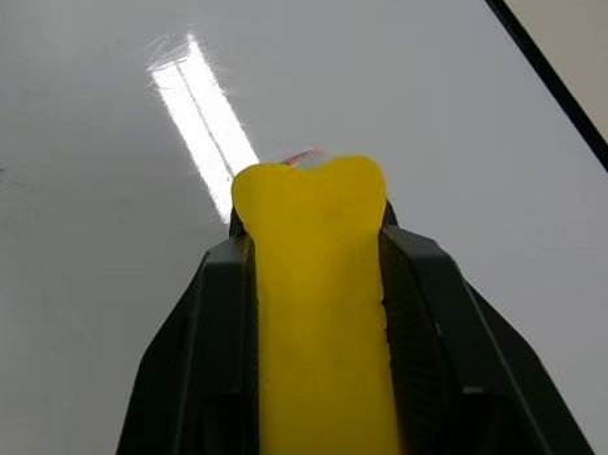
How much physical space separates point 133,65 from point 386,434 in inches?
4.08

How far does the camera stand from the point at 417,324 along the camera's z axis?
7.2 cm

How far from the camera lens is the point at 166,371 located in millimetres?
64

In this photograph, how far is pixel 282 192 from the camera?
9.6 centimetres

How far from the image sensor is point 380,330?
3.44 inches

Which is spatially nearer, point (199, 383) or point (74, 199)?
point (199, 383)

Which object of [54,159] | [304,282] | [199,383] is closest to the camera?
[199,383]

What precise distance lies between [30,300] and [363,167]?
7.9cm

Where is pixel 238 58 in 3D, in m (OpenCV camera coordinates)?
(-0.017, -0.044, 0.133)

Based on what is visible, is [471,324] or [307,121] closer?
[471,324]

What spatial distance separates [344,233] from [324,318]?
0.02 m

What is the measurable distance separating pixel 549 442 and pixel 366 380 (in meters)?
0.03

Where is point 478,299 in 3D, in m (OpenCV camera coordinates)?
(0.024, 0.010, 0.073)

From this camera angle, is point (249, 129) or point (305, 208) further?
point (249, 129)

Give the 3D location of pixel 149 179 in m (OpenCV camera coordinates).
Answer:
(-0.037, -0.012, 0.123)

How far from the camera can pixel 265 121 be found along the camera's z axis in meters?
0.13

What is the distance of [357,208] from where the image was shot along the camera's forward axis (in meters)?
0.10

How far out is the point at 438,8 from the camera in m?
0.14

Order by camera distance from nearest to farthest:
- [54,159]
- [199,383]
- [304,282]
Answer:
[199,383] → [304,282] → [54,159]

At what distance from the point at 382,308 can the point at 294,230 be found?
20 millimetres

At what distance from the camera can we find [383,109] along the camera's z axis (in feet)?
0.44

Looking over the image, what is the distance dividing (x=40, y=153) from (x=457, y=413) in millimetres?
107

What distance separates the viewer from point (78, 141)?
12.2 centimetres
